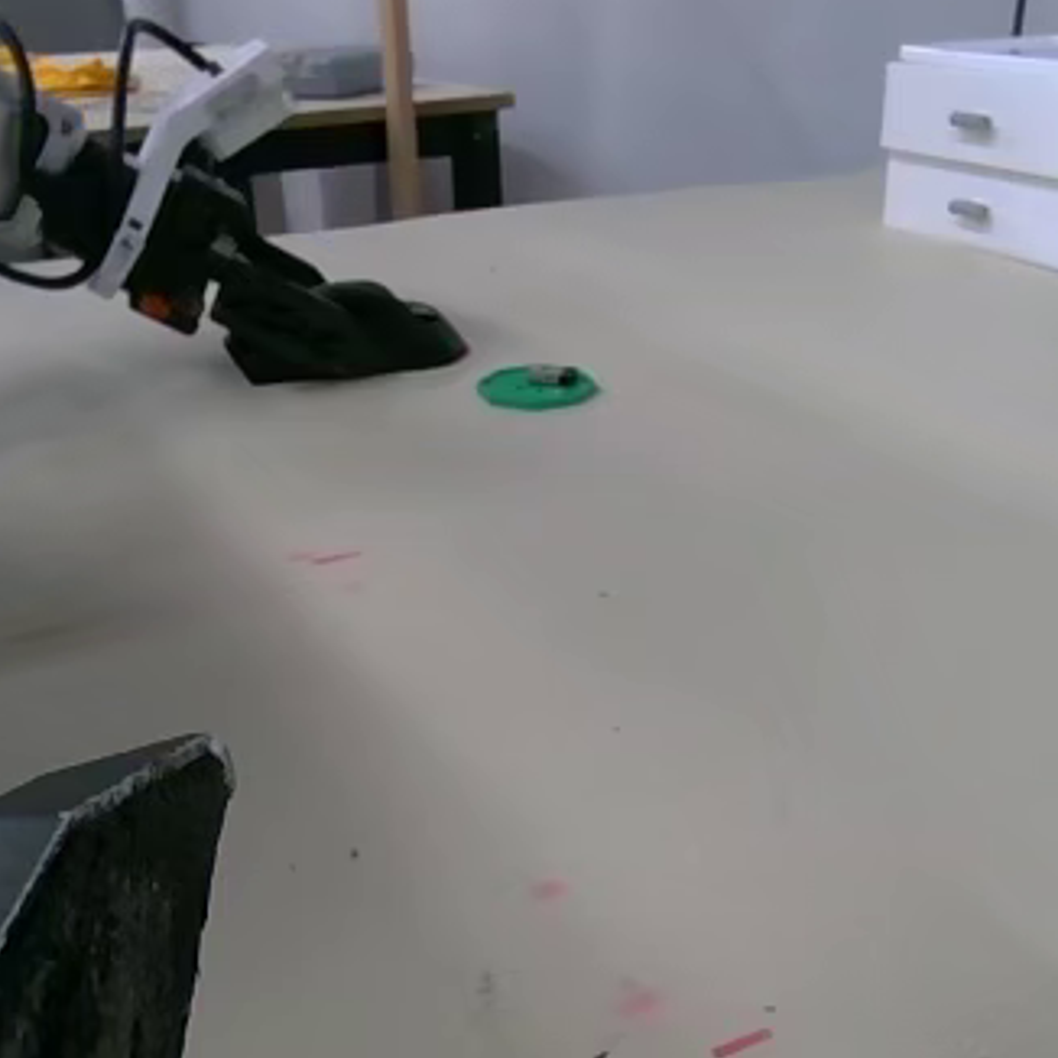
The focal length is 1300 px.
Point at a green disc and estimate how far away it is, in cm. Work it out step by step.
Location: (524, 384)
Edges: (482, 392), (595, 381)
Size in pixels = sqrt((595 - 482)**2 + (392 - 381)**2) = 114 px
True size ~ 5.0 cm
Distance = focal length * true size / size in pixels = 1300 * 5.0 / 114 = 57.0 cm
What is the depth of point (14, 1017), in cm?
6.4
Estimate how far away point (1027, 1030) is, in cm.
22.6
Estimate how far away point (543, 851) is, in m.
0.271
